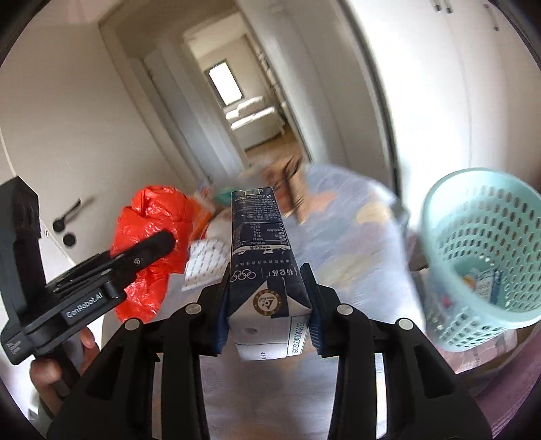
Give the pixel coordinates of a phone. Not in frame
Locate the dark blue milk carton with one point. [260, 254]
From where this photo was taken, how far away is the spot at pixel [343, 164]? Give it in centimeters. 111.2 cm
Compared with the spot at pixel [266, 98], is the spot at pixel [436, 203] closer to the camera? Yes
